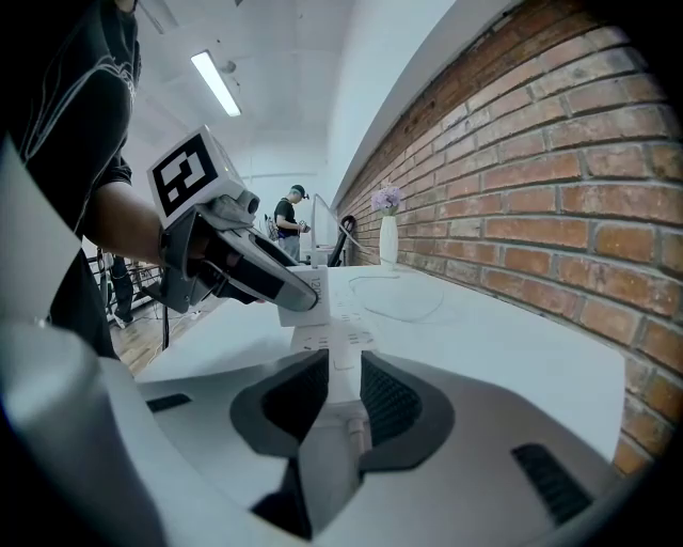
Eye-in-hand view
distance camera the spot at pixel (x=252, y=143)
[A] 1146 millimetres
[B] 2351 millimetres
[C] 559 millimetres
B
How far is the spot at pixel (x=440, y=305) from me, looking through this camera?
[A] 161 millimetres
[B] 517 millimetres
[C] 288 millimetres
C
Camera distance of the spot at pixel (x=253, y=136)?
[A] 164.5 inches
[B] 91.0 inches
B
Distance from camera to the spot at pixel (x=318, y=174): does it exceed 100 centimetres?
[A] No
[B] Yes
B
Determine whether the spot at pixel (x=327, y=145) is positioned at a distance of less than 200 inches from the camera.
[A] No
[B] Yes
B
